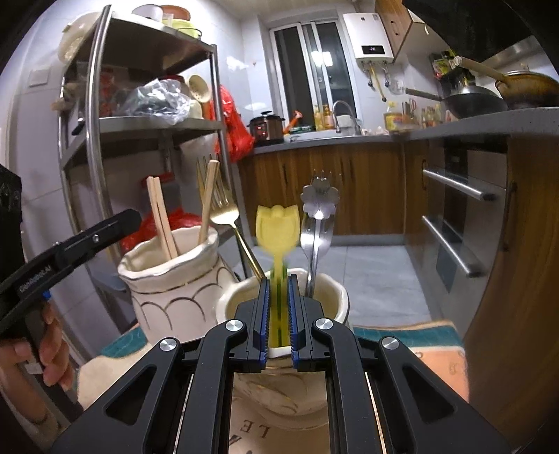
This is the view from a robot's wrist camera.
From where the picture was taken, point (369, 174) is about 4 ft away.
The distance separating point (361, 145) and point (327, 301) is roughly 5 ft.
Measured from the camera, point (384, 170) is 4 ft away.
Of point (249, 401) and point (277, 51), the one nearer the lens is point (249, 401).
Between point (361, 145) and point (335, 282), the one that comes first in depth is point (335, 282).
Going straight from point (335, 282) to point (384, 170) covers 5 ft.
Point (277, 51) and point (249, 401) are 9 ft apart.
